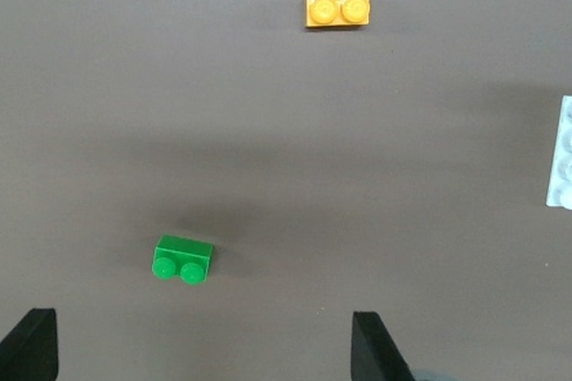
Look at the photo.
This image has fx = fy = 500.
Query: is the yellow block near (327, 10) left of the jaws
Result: No.
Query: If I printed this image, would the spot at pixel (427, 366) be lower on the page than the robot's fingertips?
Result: Yes.
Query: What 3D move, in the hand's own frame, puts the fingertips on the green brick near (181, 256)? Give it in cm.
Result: 5.5 centimetres to the left, then 11.1 centimetres down, then 38.8 centimetres forward.
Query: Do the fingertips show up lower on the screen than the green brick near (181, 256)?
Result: Yes.
